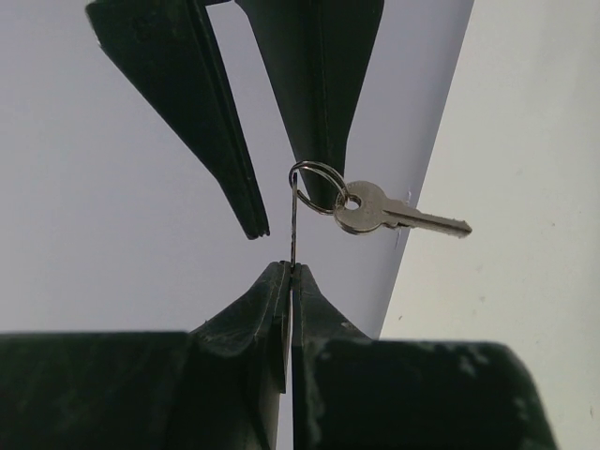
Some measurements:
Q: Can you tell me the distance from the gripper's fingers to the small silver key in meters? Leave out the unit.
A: 0.045
